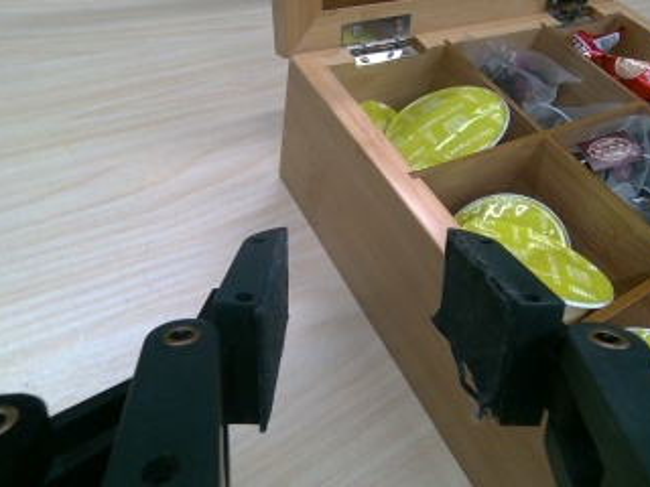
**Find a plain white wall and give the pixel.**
I can't answer that: there isn't a plain white wall in the photo.

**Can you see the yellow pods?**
yes

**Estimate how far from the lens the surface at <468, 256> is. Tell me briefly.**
It's 9.0 cm away.

